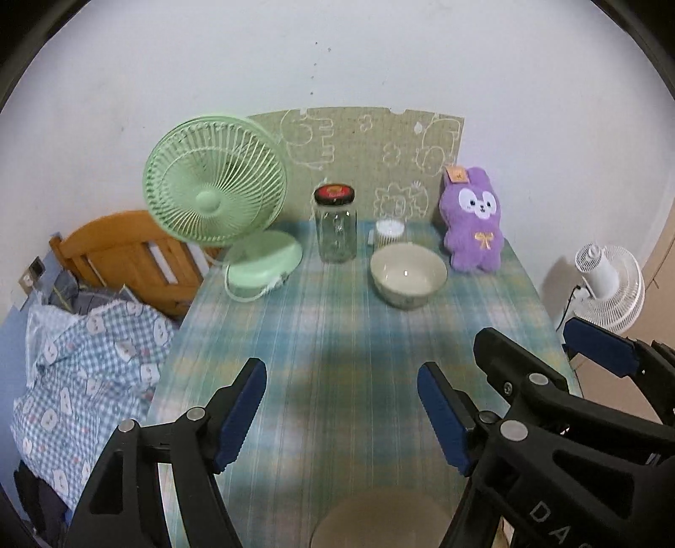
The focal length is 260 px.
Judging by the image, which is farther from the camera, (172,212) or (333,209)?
(333,209)

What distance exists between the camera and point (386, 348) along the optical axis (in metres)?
0.38

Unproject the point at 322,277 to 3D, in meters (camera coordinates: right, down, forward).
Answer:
(-0.033, -0.032, 0.491)

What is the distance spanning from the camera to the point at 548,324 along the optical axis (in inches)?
15.03

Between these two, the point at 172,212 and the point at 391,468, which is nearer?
the point at 391,468

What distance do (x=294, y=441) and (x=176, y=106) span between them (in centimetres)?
67.4

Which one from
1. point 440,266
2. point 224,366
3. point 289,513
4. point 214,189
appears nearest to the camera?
point 289,513

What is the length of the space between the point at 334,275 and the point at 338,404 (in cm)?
24.8

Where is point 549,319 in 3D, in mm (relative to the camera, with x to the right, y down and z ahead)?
(414, 51, 389)

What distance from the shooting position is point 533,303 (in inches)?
16.48

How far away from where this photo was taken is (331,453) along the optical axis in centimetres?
27.6

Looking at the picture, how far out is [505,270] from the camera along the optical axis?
1.595 feet

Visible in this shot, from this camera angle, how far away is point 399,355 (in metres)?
0.37

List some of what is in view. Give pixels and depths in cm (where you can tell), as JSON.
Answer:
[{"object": "white fan", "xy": [609, 286]}, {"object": "green desk fan", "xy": [217, 185], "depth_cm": 28.7}, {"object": "cream bowl", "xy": [409, 275], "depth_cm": 44.3}, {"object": "purple plush rabbit", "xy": [472, 221], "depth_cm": 44.1}, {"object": "beige round dish", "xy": [382, 520]}, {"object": "black lid", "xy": [335, 195], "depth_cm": 42.5}]

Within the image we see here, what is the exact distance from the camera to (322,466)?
264 mm

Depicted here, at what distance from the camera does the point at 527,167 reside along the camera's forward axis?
440 millimetres

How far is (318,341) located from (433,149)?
1.452 feet

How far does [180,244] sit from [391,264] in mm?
572
